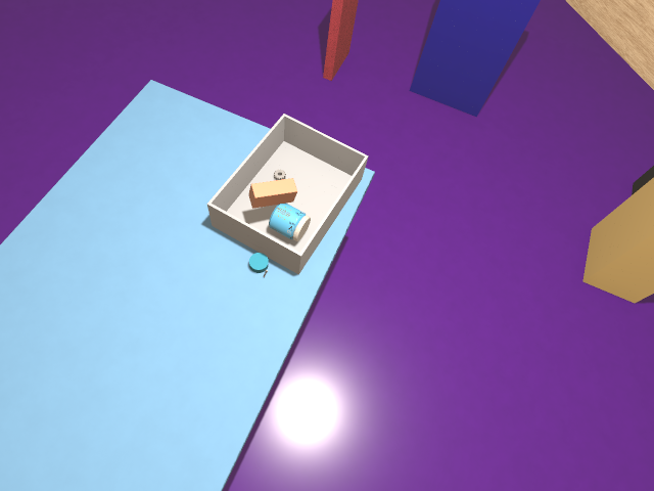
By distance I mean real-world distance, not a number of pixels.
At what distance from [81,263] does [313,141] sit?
764 mm

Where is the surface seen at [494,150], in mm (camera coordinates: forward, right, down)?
(2465, 886, -501)

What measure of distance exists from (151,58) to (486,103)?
1867 mm

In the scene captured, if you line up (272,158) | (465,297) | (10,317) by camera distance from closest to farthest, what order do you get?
(10,317), (272,158), (465,297)

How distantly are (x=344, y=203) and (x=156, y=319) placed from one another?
0.64 metres

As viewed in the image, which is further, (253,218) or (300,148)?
(300,148)

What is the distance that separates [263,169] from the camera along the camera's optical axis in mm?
1490

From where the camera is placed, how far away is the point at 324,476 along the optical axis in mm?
1657

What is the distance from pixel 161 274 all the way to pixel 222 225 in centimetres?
21.4

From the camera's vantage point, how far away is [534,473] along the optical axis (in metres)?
1.74

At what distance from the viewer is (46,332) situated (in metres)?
1.19

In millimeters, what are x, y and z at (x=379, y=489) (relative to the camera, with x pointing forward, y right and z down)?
(1655, 187, 868)

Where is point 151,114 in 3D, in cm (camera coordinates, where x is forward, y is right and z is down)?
(155.2, -58.5, -43.8)

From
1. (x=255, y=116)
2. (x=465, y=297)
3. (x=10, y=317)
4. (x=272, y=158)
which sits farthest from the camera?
(x=255, y=116)

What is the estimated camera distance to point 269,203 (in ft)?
4.30

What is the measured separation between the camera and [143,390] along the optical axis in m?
1.15

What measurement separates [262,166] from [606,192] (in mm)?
1897

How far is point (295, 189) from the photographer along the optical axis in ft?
4.25

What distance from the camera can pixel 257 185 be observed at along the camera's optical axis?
1270 millimetres

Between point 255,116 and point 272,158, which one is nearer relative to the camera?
point 272,158

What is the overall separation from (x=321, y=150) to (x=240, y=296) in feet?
1.76

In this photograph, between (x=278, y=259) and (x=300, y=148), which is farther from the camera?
(x=300, y=148)

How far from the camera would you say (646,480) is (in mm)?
1765
